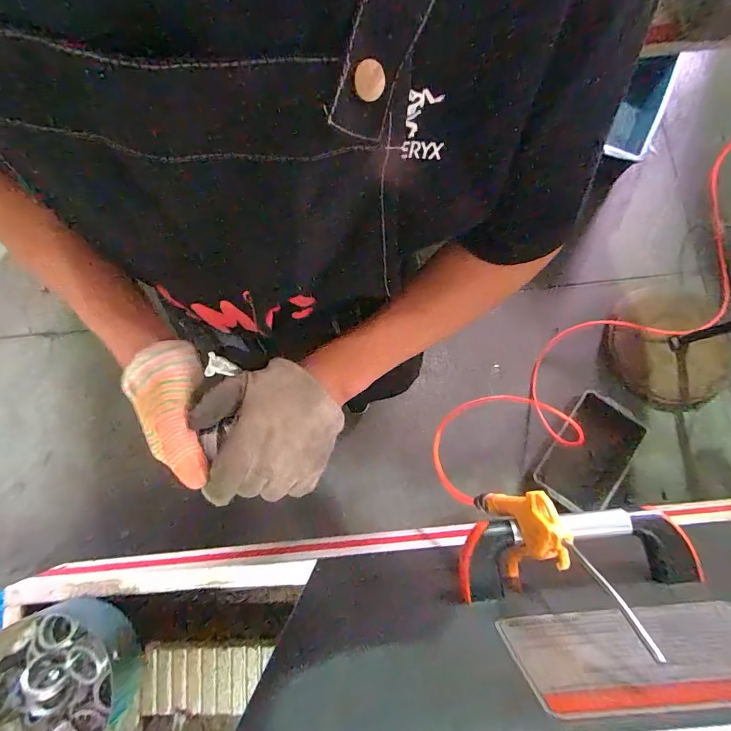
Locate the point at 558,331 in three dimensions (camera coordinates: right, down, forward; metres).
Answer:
(0.673, -0.120, 1.402)

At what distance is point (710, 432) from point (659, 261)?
60.7 centimetres

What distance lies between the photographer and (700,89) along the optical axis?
1.509 m

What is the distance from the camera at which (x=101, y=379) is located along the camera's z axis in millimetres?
1414

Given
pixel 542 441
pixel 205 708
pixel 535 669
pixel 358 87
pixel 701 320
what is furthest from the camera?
pixel 701 320

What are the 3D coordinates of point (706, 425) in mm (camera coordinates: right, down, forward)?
(1095, 192, 1307)

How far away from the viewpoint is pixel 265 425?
300 millimetres

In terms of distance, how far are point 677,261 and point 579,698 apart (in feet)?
5.412

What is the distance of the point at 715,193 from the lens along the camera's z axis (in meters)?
1.445

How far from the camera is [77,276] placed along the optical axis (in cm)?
31.2

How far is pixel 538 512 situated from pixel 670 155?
5.849ft

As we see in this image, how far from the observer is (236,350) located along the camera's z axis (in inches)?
17.15

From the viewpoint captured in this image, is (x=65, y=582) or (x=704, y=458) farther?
(x=704, y=458)

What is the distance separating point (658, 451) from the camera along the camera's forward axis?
1290mm

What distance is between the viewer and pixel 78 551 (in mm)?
1204

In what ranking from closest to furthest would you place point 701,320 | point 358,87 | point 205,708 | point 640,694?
point 358,87
point 640,694
point 205,708
point 701,320

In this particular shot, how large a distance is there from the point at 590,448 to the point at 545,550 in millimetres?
1031

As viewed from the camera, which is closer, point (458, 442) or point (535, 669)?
point (535, 669)

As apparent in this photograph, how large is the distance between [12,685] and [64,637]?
7.4 cm

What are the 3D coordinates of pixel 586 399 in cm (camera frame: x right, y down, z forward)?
(70.4, 10.6, 129.3)

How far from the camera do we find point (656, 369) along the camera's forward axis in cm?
128.7

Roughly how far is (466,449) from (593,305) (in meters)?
0.681
